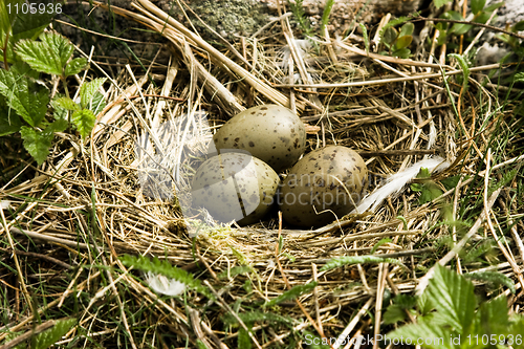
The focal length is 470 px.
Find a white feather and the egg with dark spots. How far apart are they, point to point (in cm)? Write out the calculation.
White feather: at (399, 182), depth ≈ 33.3 cm
Egg with dark spots: at (265, 135), depth ≈ 34.0 cm
Gap in the image plane ≈ 10.2 cm
Depth gap = 34.0 - 33.3 = 0.7 cm
Distance = sqrt(gap in the image plane^2 + depth gap^2) = sqrt(10.2^2 + 0.7^2) = 10.2 cm
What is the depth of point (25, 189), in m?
0.293
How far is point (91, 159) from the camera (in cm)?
30.4
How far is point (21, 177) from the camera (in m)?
0.306
